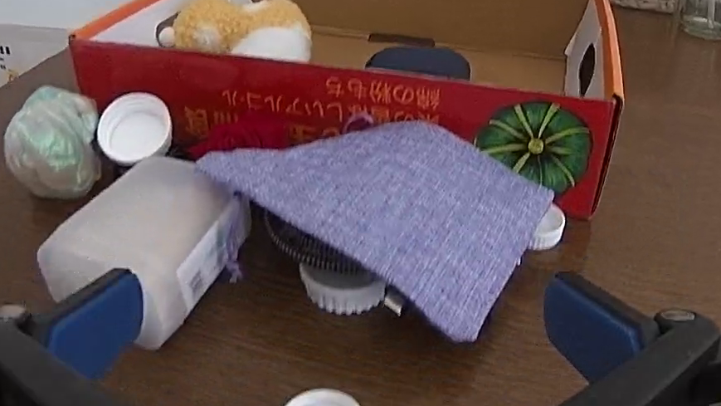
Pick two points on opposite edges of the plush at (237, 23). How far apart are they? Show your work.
Physical size ≈ 10.4 cm
Edge pixels: (175, 17), (311, 32)
Size in pixels = √((311 − 175)² + (32 − 17)²) = 137 px
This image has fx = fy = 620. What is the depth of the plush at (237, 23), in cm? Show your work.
Distance = focal length × physical size / size in pixels = 620 × 10.4 / 137 = 47.1 cm
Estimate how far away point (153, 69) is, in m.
0.35
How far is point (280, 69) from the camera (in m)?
0.32
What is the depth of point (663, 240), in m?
0.29
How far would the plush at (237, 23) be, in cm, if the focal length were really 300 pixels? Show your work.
Distance = focal length × physical size / size in pixels = 300 × 10.4 / 137 = 22.8 cm
